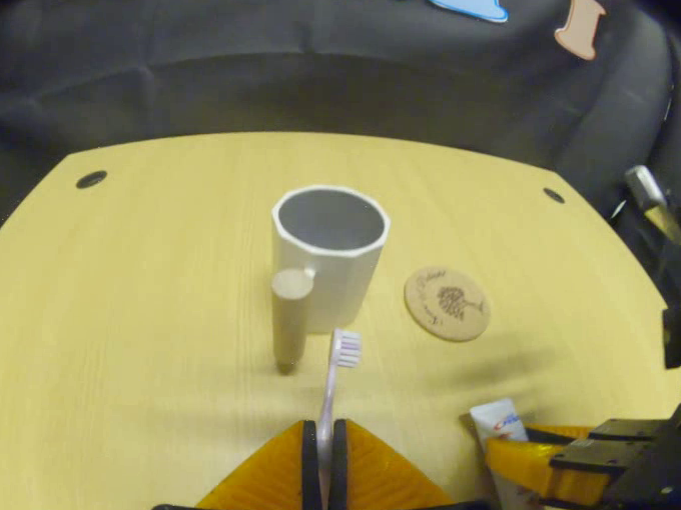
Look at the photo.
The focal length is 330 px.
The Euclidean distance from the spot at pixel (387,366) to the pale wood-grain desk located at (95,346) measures 0.27 meters.
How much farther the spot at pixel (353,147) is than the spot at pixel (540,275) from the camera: 0.19 meters.
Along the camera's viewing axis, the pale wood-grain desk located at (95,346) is 0.21 meters out.
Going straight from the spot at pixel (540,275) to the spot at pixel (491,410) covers 0.25 meters.
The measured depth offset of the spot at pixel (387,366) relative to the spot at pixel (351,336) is 0.08 meters.
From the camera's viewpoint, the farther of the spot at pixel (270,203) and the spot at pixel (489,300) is the spot at pixel (270,203).
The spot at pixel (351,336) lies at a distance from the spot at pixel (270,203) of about 0.28 meters.
